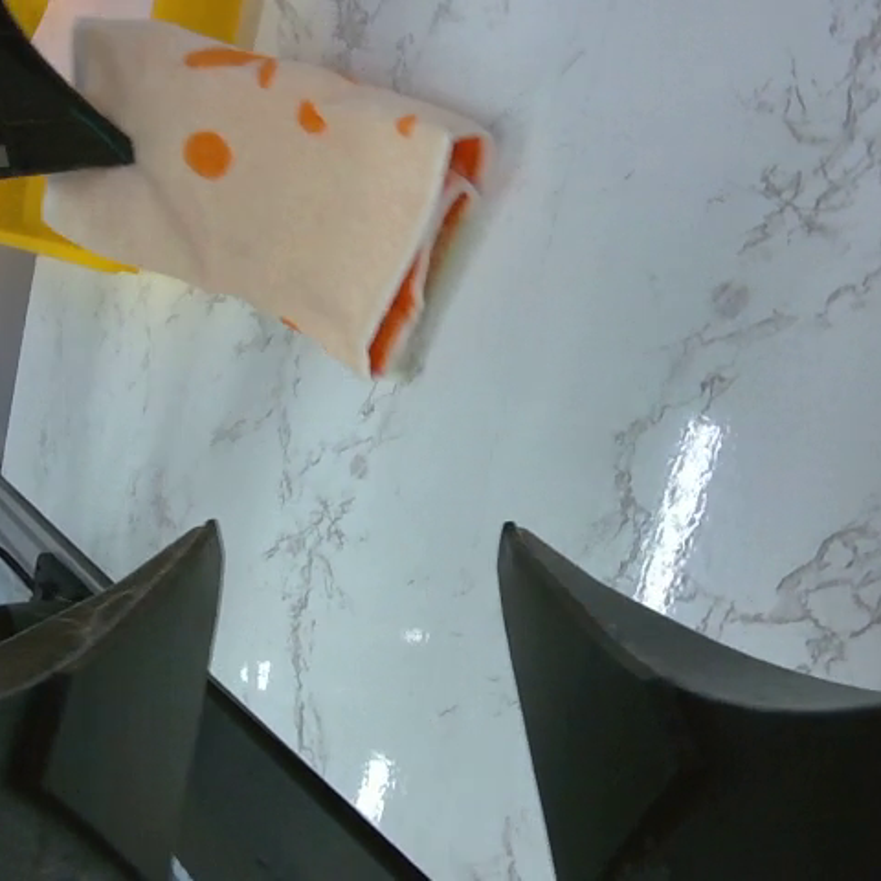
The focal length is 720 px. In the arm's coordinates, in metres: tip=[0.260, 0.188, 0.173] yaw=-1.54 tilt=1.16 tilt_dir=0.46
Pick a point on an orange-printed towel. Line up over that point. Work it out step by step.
Orange-printed towel: pixel (290, 188)
Spot straight below the gripper: (667, 534)
Gap right in the picture ≈ -0.173 m
Gap up in the picture ≈ 0.183 m
Picture right, in the arm's axes = (cos(yaw), sin(yaw)) = (cos(-1.54), sin(-1.54)) = (0.031, -1.000)
Picture up, in the arm's axes = (-sin(yaw), cos(yaw)) = (1.000, 0.031)
Move = gap right · picture right + gap up · picture up = -0.173 · (0.031, -1.000) + 0.183 · (1.000, 0.031) = (0.178, 0.179) m
Goal = tip + move = (0.260, 0.188) + (0.178, 0.179) = (0.438, 0.367) m
Length of the move = √(0.178² + 0.179²) = 0.252 m
Already lined up (within 0.02 m)? 0.252 ≥ 0.02, so no
